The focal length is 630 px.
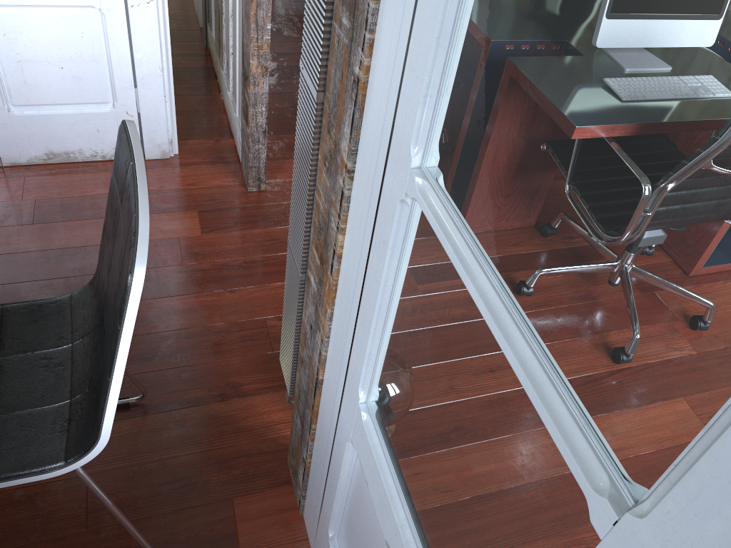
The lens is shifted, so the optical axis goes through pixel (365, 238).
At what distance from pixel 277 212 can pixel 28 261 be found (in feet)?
2.85

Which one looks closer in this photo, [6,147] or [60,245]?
[60,245]

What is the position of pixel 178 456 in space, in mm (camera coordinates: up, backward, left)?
(-570, -1654, 488)

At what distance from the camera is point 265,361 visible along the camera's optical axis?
192cm

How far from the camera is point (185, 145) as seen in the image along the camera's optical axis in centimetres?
270

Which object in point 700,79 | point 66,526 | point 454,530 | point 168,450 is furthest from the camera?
point 168,450

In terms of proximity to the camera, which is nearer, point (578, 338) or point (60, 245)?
point (578, 338)

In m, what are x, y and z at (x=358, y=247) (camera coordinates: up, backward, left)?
(-0.01, -0.91, 0.01)

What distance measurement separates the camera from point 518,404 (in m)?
0.55

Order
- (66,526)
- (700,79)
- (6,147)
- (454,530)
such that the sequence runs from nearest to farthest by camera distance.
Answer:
(700,79) → (454,530) → (66,526) → (6,147)

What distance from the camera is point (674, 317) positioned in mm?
374

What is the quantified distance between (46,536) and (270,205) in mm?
1353

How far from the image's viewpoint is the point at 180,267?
2.16 metres

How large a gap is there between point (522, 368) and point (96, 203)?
7.10ft

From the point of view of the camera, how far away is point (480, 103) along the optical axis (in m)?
0.57

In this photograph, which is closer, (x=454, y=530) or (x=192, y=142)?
(x=454, y=530)

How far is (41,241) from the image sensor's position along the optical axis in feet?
7.11

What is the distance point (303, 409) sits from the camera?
1.40m

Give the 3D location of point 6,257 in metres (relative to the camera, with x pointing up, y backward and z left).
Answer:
(-0.06, -2.09, 1.19)

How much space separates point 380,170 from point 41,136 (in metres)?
2.06

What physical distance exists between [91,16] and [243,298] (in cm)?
111

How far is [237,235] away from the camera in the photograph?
91.4 inches

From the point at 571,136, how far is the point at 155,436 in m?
1.55
